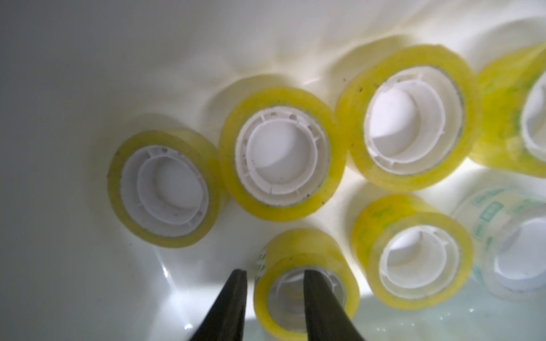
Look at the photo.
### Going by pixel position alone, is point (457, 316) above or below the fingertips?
Point (457, 316) appears below the fingertips in the 2D image.

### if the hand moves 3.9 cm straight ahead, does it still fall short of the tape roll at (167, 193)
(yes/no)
no

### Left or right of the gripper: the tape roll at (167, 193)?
Easy: left.

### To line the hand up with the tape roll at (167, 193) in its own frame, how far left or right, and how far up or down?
Move the gripper 5.3 cm to the left and 3.4 cm up.

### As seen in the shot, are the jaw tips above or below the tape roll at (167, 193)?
The jaw tips appear below the tape roll at (167, 193) in the shot.

